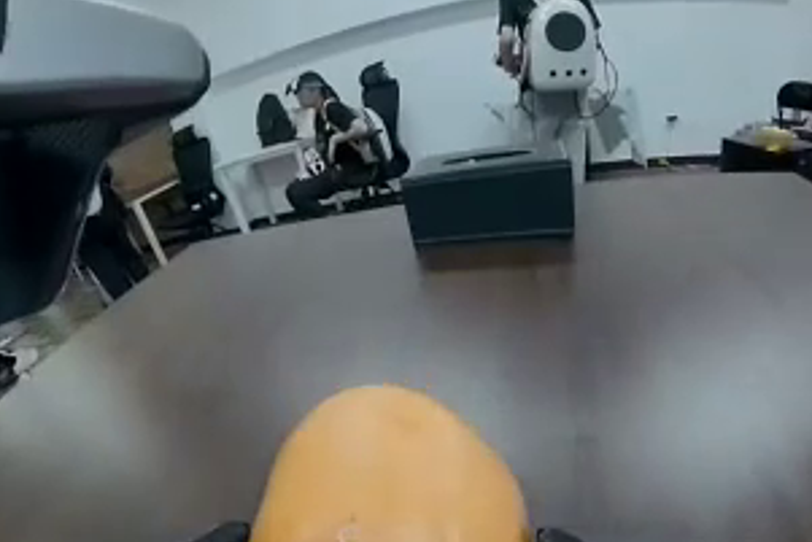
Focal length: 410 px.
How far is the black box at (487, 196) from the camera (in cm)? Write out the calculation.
Physical size ≈ 21.5 cm
Edge pixels: (406, 201), (573, 191)
Apparent size = √((573 − 406)² + (201 − 191)²) = 167 px
Distance = focal length × physical size ÷ apparent size = 410 × 21.5 ÷ 167 = 52.8 cm
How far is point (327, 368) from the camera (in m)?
0.379
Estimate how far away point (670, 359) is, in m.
0.280
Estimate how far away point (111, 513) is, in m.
0.281
